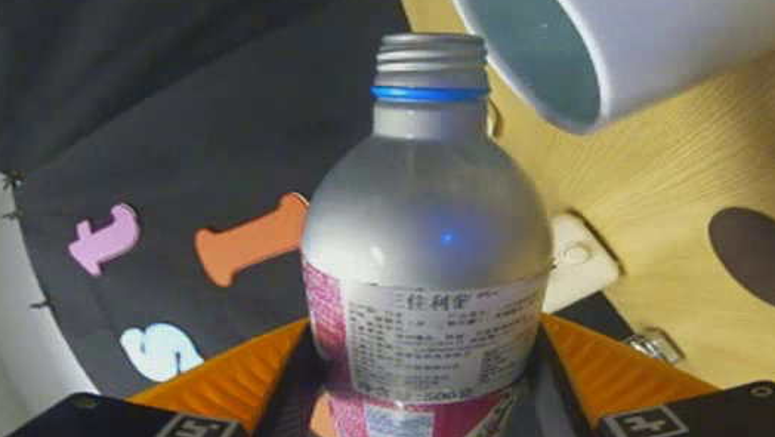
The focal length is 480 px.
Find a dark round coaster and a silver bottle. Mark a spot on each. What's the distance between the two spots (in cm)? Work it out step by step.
Dark round coaster: at (766, 258), depth ≈ 20.9 cm
Silver bottle: at (425, 254), depth ≈ 9.8 cm
Difference in the image plane ≈ 20.2 cm
Depth difference = 20.9 - 9.8 = 11.1 cm
Total distance = √(difference in the image plane² + depth difference²) = √(20.2² + 11.1²) = 23.0 cm
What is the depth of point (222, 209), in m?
0.96
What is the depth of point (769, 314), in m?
0.23
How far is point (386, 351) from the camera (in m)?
0.10
